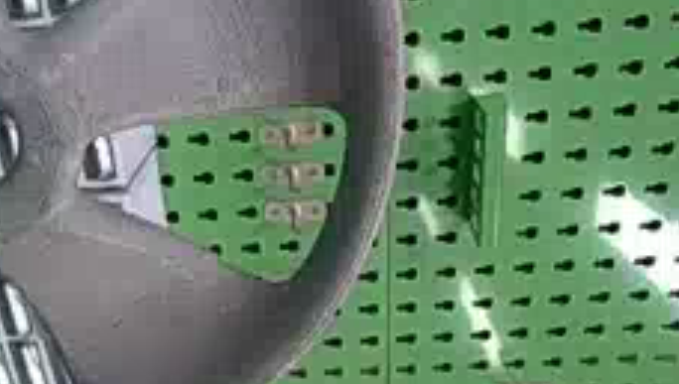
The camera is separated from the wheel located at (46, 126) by 0.18 m.
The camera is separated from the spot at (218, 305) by 0.26 m.
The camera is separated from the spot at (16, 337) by 0.67 m.
